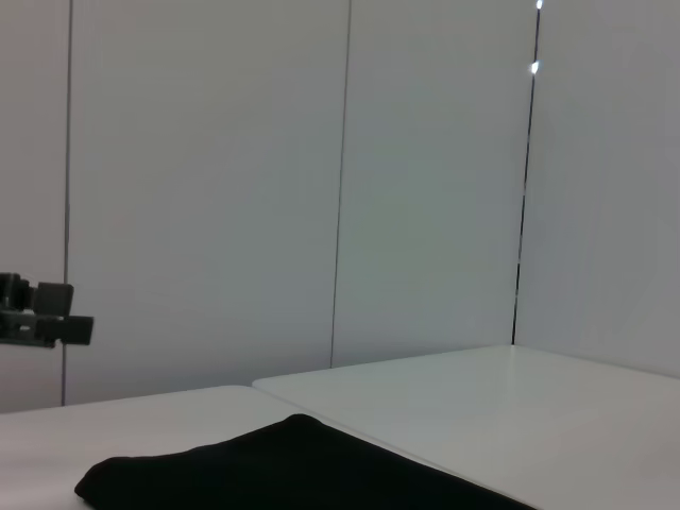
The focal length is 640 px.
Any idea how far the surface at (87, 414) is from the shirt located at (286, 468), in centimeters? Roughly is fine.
27cm.
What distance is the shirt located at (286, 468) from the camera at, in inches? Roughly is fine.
22in.
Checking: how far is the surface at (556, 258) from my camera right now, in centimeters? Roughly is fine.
116cm.
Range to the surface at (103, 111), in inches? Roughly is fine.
32in.
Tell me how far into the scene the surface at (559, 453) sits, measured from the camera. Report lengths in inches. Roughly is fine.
25in.
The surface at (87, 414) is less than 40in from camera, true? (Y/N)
Y.
